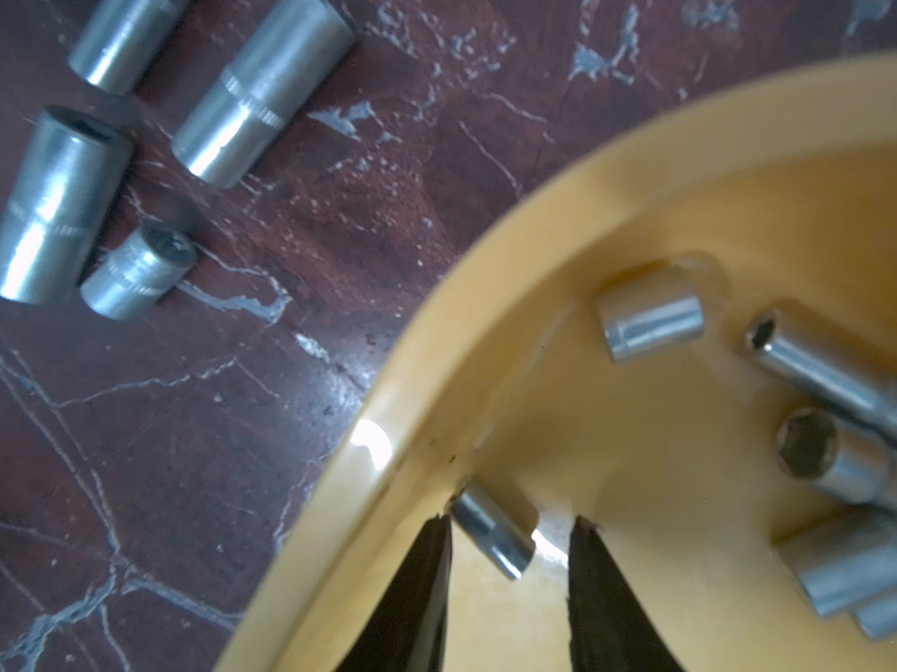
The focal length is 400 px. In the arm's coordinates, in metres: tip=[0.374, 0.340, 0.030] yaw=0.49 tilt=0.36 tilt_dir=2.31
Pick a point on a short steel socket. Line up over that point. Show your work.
Short steel socket: at (493, 538)
Spot straight below the gripper: (509, 523)
Offset right in the image: about -0.004 m
Offset up in the image: about -0.003 m
Image right, in the arm's axes = (cos(yaw), sin(yaw)) = (cos(0.49), sin(0.49)) = (0.882, 0.471)
Image up, in the arm's axes = (-sin(yaw), cos(yaw)) = (-0.471, 0.882)
Move = offset right * image right + offset up * image up = -0.004 * (0.882, 0.471) + (-0.003) * (-0.471, 0.882) = (-0.002, -0.005) m
New position = tip + move = (0.374, 0.340) + (-0.002, -0.005) = (0.372, 0.335) m
Distance to move = sqrt((-0.002)^2 + (-0.005)^2) = 0.005 m
Lined up to begin with (within 0.02 m)? 0.005 < 0.02, so yes
